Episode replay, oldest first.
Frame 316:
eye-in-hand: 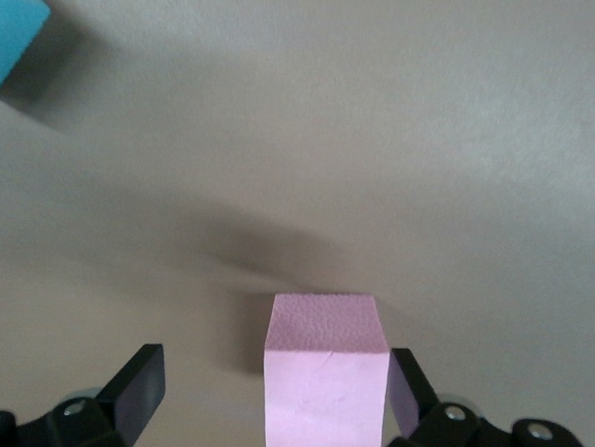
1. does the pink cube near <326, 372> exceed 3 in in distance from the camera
yes
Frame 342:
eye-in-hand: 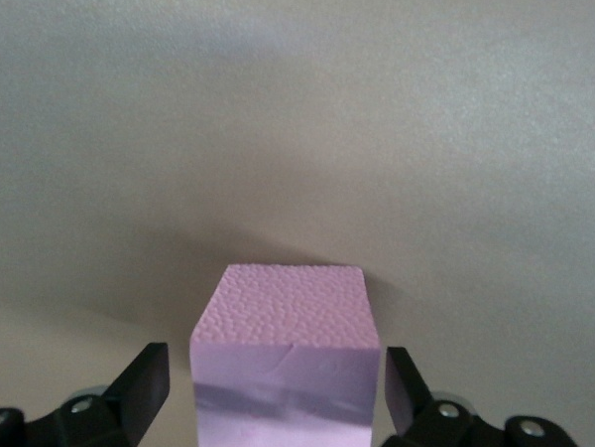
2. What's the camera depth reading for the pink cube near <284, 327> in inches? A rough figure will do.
5 in, roughly.
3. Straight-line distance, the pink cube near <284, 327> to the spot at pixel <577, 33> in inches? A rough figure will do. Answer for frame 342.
About 6 in.
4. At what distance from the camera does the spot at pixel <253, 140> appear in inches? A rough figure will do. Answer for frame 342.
The camera is 6 in from the spot at pixel <253, 140>.
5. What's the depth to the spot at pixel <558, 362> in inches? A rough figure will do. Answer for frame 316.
The spot at pixel <558, 362> sits about 9 in away.
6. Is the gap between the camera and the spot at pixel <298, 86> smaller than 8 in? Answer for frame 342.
yes
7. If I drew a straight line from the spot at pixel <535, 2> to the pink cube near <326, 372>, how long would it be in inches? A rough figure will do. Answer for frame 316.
Best guess: 8 in.
